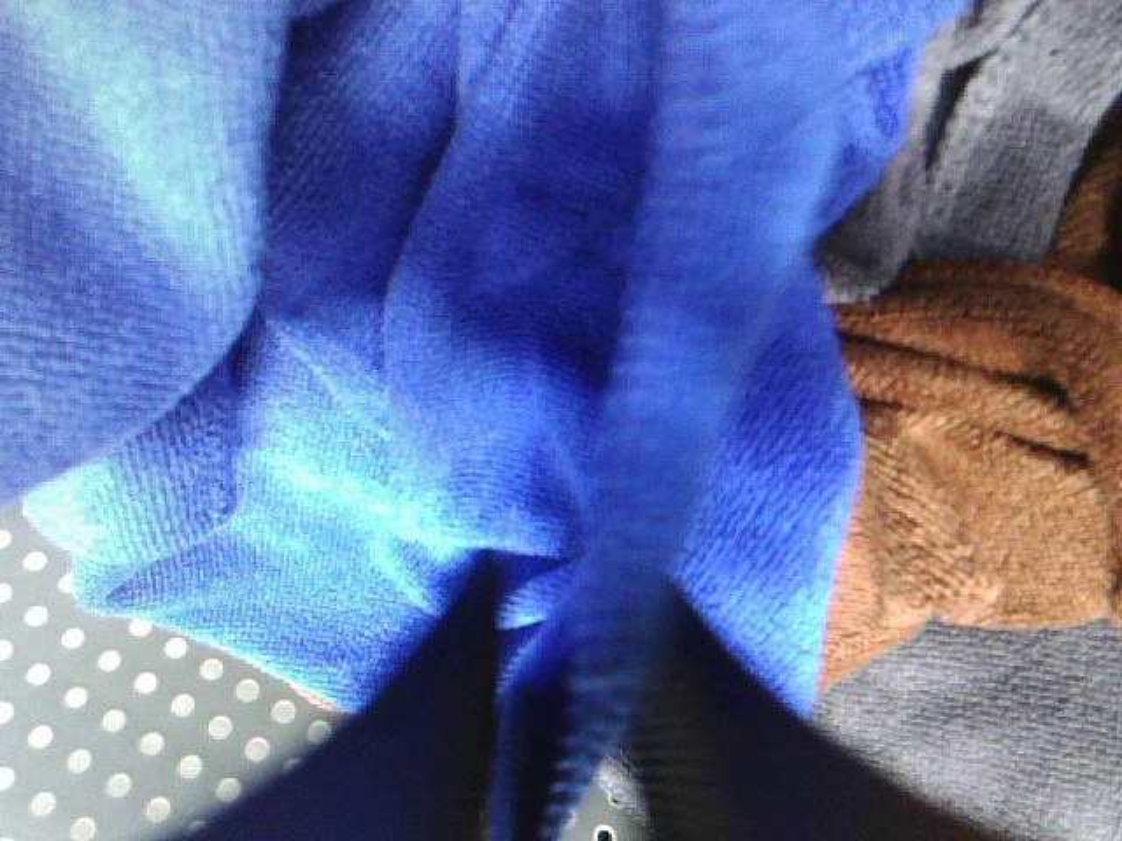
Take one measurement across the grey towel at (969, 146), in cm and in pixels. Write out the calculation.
Real span ≈ 2.6 cm
Edge pixels: (912, 115), (1065, 198)
Apparent span = √((1065 − 912)² + (198 − 115)²) = 174 px
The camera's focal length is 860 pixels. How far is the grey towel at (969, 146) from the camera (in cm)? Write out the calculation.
Depth = focal length × real span ÷ apparent span = 860 × 2.6 ÷ 174 = 12.9 cm
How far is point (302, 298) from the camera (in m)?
0.13
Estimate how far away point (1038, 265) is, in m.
0.13
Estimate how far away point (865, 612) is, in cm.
14.7
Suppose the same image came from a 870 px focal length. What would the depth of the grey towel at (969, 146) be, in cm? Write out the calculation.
Depth = focal length × real span ÷ apparent span = 870 × 2.6 ÷ 174 = 13.0 cm
